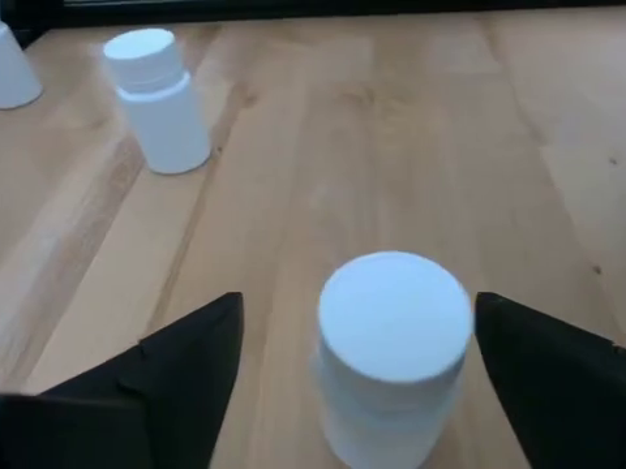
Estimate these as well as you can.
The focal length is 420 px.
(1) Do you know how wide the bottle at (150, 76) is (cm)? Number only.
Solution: 3.7
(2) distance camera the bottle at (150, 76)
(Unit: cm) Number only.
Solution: 20.5
